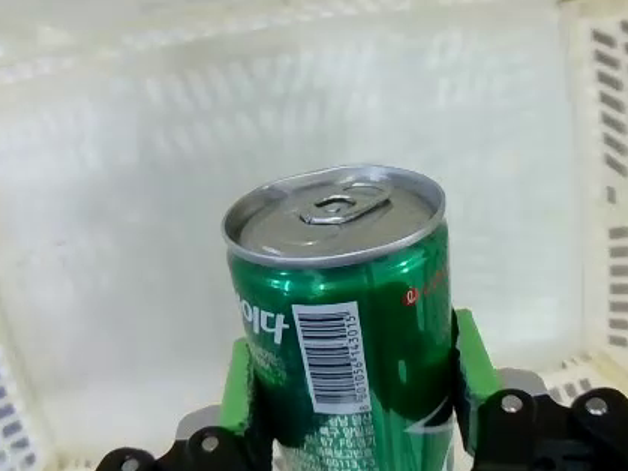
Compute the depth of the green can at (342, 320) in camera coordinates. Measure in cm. Approximately 11.0 centimetres.
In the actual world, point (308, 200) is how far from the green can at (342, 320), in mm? Approximately 34 millimetres.
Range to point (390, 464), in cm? Approximately 12.2 centimetres.
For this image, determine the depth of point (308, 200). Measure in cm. Approximately 13.1 centimetres.
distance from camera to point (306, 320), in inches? Approximately 4.4 inches.
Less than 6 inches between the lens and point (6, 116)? No.
